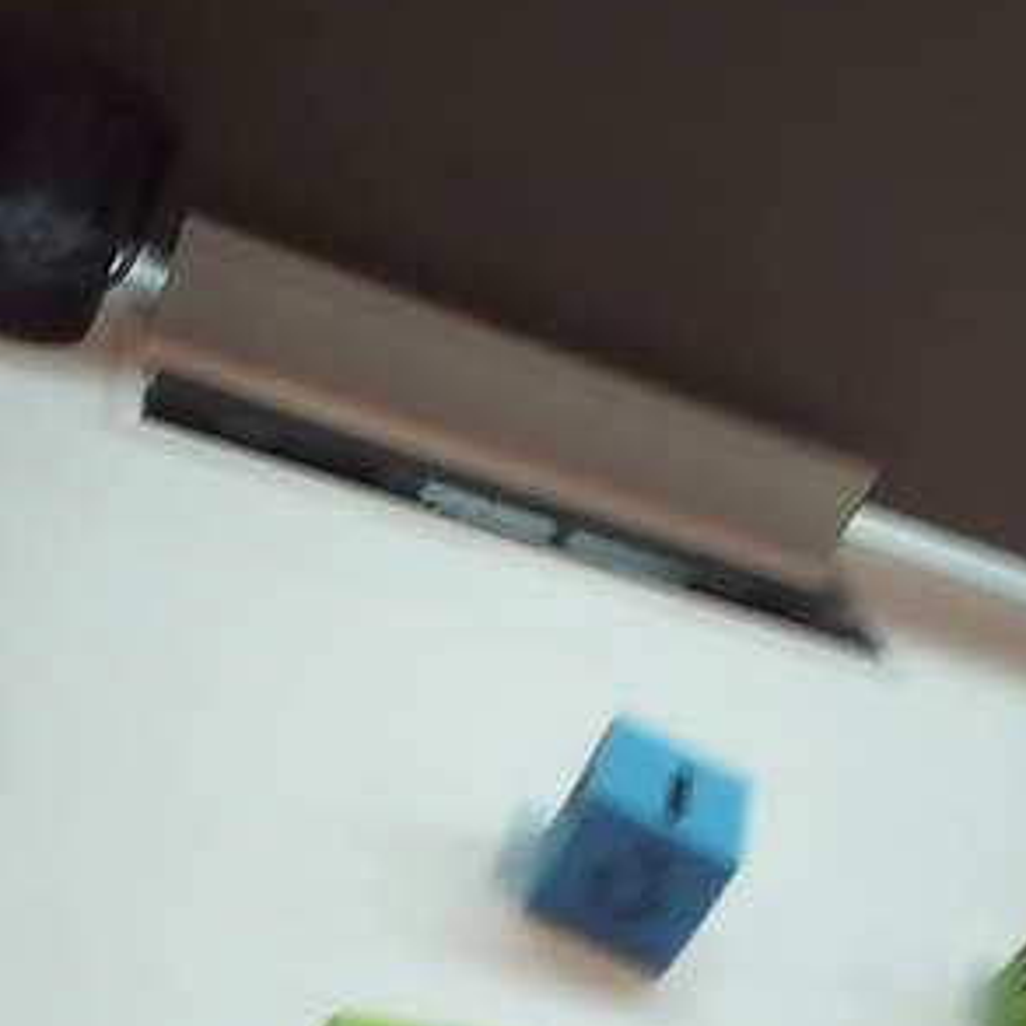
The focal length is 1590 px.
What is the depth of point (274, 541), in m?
0.61
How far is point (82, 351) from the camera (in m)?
0.67
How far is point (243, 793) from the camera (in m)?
0.48
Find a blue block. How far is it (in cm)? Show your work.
Pixel: (646, 842)
Edge pixels: (593, 941), (692, 752)
Apparent size = √((692 - 593)² + (941 - 752)²) = 213 px
Physical size ≈ 6.8 cm
Depth = focal length · physical size / apparent size = 1590 · 6.8 / 213 = 50.8 cm
